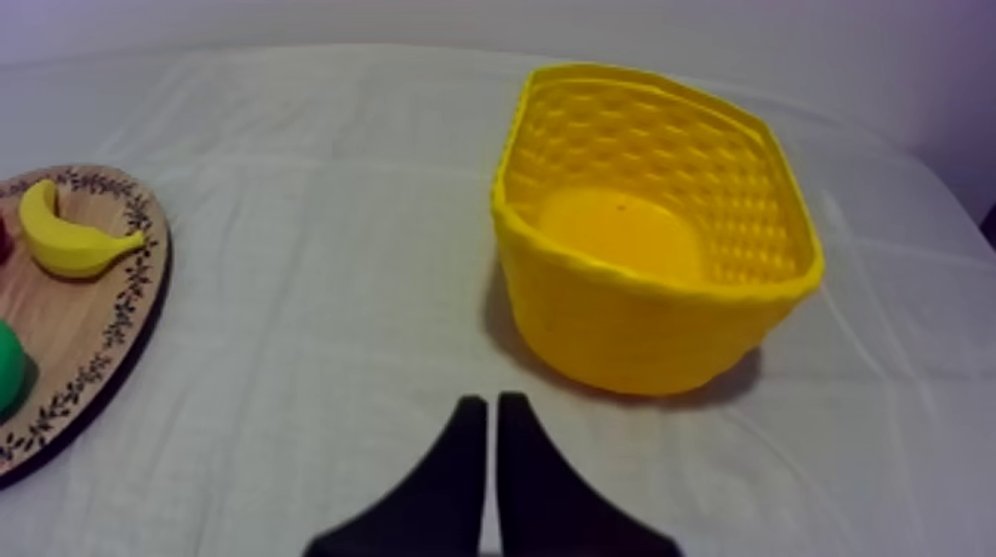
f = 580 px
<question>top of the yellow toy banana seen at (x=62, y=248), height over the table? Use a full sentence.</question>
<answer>The top of the yellow toy banana seen at (x=62, y=248) is 3.1 cm above the table.</answer>
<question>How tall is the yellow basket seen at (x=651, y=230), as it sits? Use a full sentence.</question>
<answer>In this pose, the height of the yellow basket seen at (x=651, y=230) is 10.1 cm.</answer>
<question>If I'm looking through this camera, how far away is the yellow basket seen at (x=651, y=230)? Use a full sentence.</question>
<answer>In this image, the depth of the yellow basket seen at (x=651, y=230) is roughly 42.9 cm.</answer>
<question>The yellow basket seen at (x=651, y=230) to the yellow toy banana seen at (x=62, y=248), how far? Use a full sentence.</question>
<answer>The Euclidean distance from the yellow basket seen at (x=651, y=230) to the yellow toy banana seen at (x=62, y=248) measures 41.9 cm.</answer>
